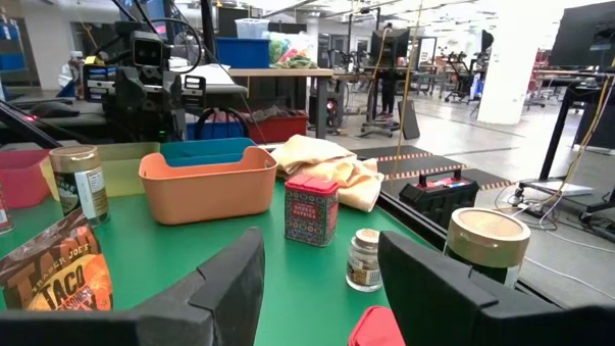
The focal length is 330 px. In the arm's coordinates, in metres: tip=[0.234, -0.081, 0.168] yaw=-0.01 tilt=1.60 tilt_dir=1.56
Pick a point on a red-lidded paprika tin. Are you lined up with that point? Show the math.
Red-lidded paprika tin: at (375, 342)
Spot straight below the gripper: below the image
Offset right in the image ~ 0.048 m
Offset up in the image ~ 0.078 m
Image right, in the arm's axes = (cos(yaw), sin(yaw)) = (cos(-0.01), sin(-0.01)) = (1.000, -0.010)
Image up, in the arm's axes = (-sin(yaw), cos(yaw)) = (0.010, 1.000)
Move = offset right * image right + offset up * image up = 0.048 * (1.000, -0.010) + 0.078 * (0.010, 1.000) = (0.049, 0.078) m
New position = tip + move = (0.234, -0.081) + (0.049, 0.078) = (0.283, -0.003) m
Length of the move = sqrt(0.049**2 + 0.078**2) = 0.092 m
Lined up (within 0.02 m)? 0.092 >= 0.02, so no
